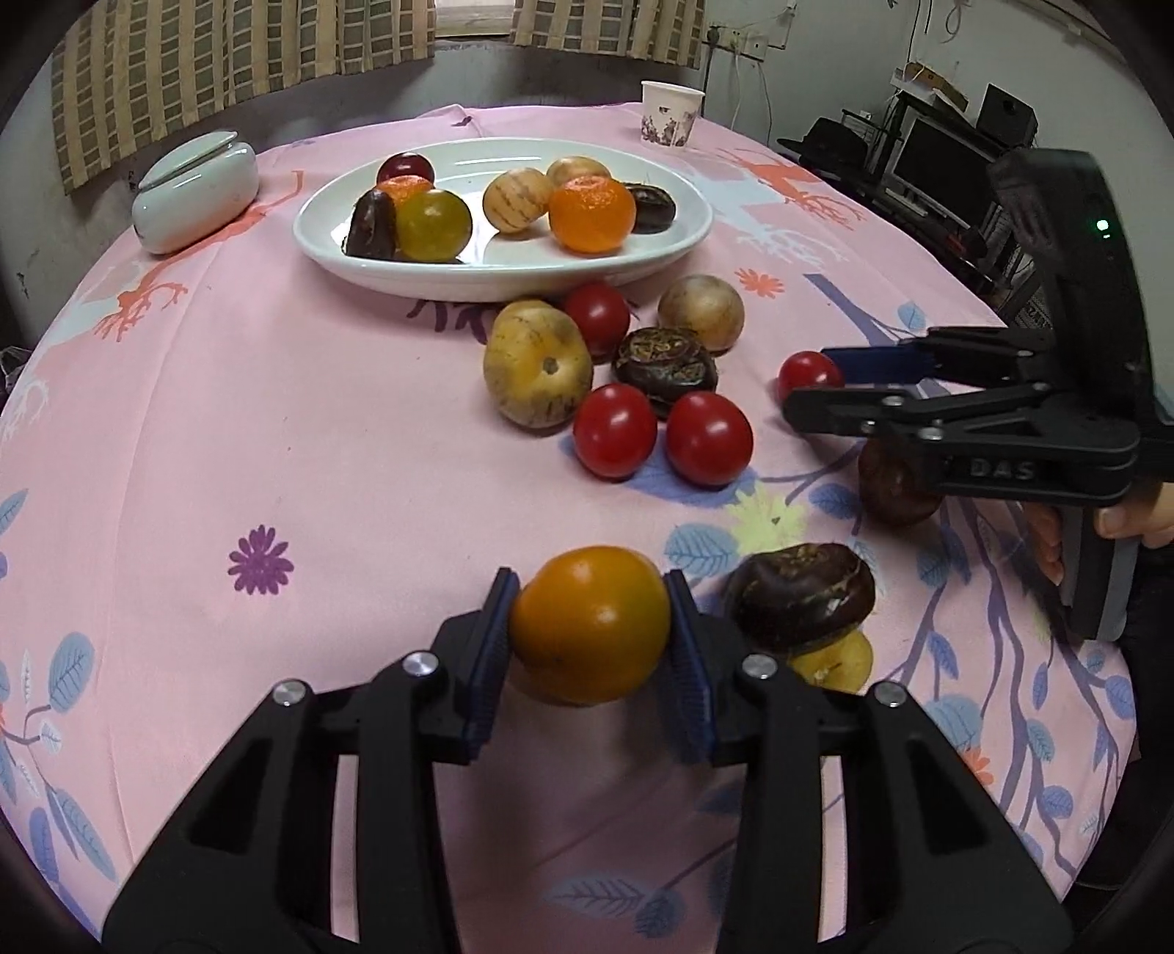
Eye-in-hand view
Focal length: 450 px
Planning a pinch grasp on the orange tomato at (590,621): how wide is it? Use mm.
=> Approximately 37 mm.
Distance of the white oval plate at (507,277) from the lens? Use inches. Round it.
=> About 6 in from the camera.
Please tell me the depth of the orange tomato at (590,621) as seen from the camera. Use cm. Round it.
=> It's about 9 cm away.
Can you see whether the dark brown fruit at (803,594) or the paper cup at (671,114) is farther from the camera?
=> Looks like the paper cup.
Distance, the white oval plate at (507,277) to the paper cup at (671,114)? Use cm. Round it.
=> Straight line: 40 cm.
